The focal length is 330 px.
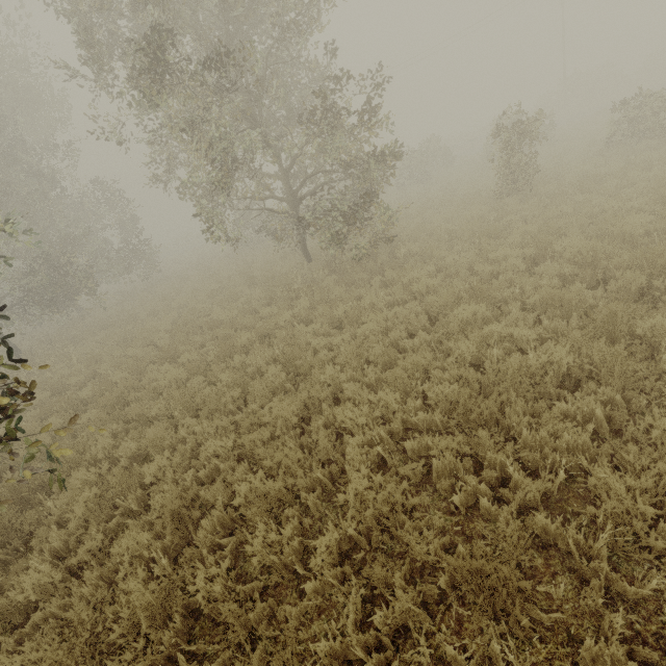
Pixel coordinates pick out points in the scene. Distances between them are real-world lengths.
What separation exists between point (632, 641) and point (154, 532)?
5.16m

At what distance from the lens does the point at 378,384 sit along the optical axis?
19.5ft

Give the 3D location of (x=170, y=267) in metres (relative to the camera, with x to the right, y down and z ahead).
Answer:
(-14.40, -5.75, 29.44)

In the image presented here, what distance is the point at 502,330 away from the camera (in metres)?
5.68

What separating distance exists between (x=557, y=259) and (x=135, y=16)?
43.4ft

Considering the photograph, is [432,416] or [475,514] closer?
[475,514]

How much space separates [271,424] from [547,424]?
3.96m

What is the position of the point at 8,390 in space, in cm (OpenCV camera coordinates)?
(-342, 61, 351)

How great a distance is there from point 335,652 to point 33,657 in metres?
3.11

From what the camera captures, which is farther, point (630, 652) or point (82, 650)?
point (82, 650)

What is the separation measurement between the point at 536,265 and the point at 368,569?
7.83m

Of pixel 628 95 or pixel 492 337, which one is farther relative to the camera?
pixel 628 95

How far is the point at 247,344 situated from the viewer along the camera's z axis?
8.84 metres

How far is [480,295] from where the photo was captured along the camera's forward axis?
6898 millimetres

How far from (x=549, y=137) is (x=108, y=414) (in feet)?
96.0

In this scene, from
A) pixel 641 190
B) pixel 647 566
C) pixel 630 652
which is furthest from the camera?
pixel 641 190

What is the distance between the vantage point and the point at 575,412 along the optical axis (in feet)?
13.3

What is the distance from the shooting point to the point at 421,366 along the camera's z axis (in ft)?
17.9

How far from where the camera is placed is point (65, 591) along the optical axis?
4234mm

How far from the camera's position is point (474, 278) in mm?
7992

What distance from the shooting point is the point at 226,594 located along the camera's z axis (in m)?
3.39

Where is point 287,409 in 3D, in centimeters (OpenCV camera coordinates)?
(-73, 123, 538)

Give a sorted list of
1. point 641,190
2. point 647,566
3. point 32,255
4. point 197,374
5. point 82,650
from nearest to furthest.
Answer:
point 647,566 → point 82,650 → point 197,374 → point 641,190 → point 32,255
